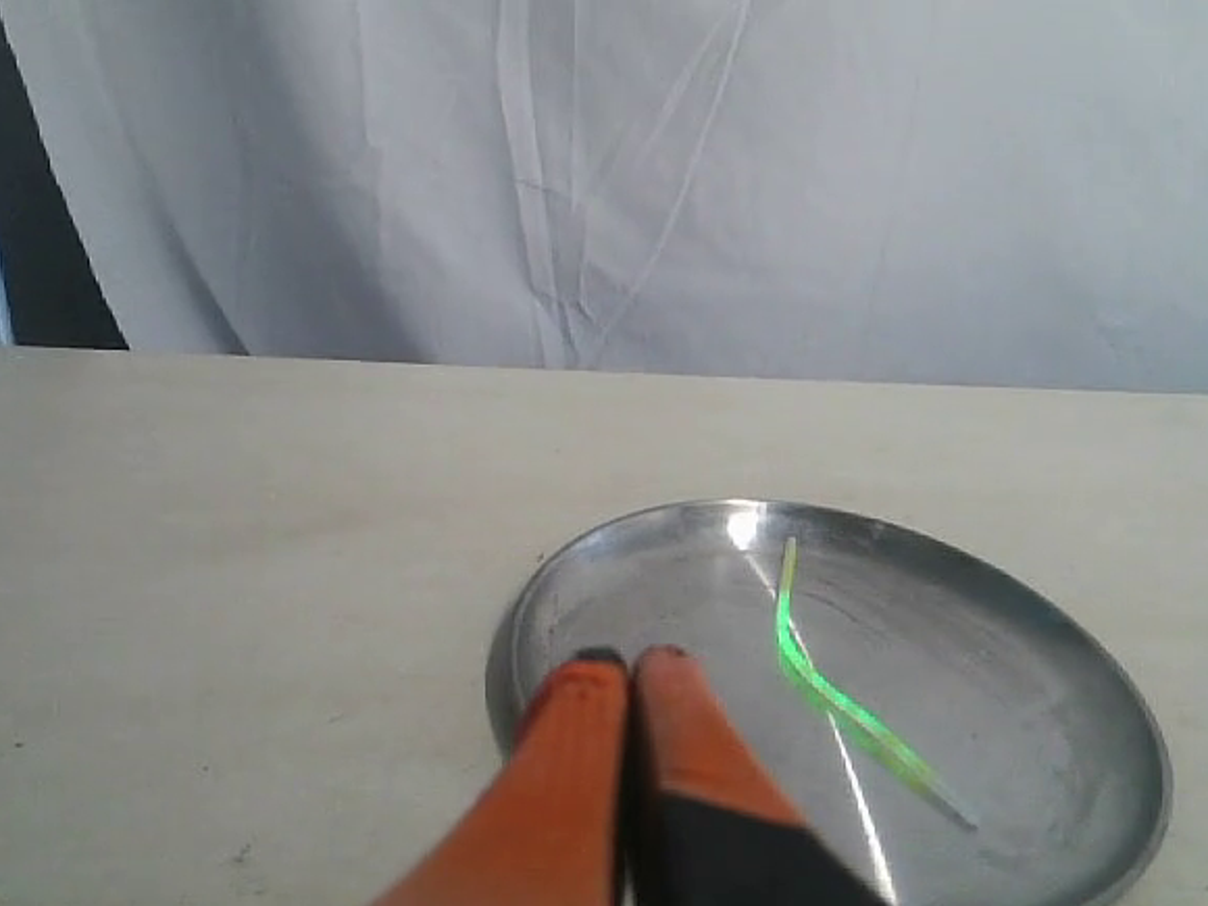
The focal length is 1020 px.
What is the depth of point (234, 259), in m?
0.81
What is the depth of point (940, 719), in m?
0.44
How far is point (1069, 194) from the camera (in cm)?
89.8
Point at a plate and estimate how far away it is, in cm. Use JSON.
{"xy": [1036, 732], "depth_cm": 43.7}
